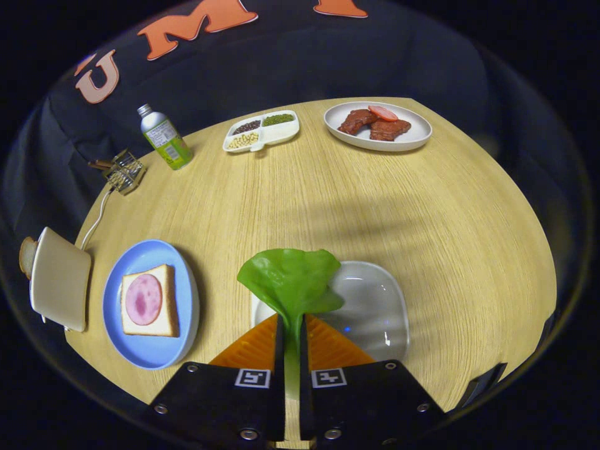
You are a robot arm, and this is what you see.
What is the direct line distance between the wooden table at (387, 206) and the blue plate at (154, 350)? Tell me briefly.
From the wooden table at (387, 206) to the blue plate at (154, 350) it is 0.363m.
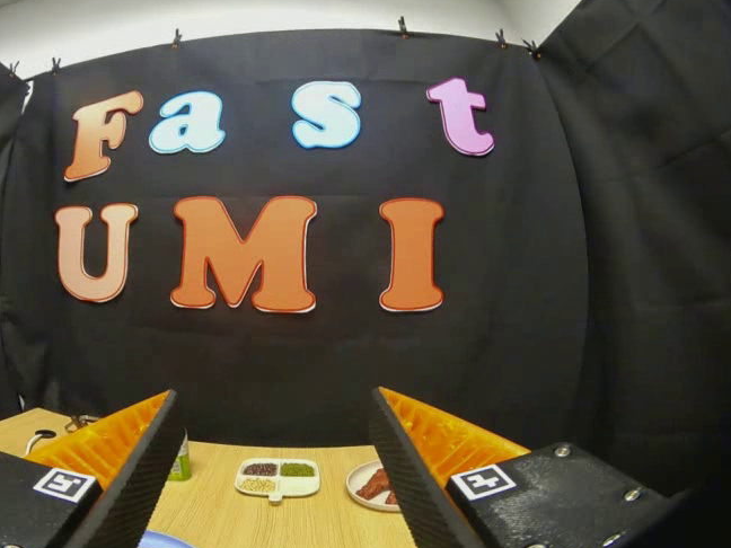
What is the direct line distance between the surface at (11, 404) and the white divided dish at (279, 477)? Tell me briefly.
From the surface at (11, 404) to the white divided dish at (279, 477) it is 1.006m.
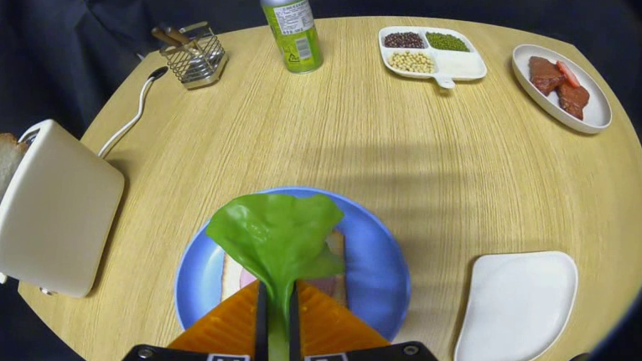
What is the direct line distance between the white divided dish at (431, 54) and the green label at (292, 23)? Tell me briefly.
From the white divided dish at (431, 54) to the green label at (292, 23) it is 0.212m.
